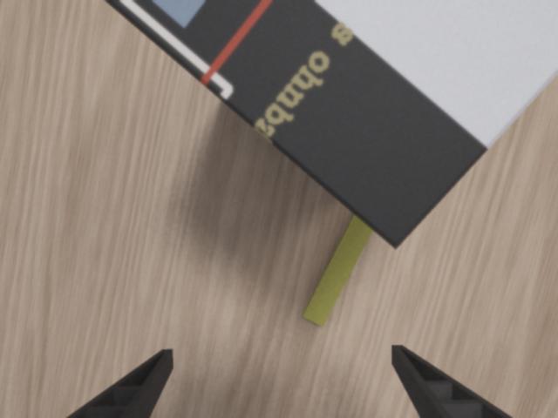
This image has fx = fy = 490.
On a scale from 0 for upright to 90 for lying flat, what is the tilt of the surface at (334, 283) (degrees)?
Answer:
90 deg.
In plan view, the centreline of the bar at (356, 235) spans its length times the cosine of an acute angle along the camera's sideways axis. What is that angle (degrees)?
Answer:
64 deg.
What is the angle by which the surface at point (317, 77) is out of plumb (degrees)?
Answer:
90 deg.
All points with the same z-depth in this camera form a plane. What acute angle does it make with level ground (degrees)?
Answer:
9 deg.
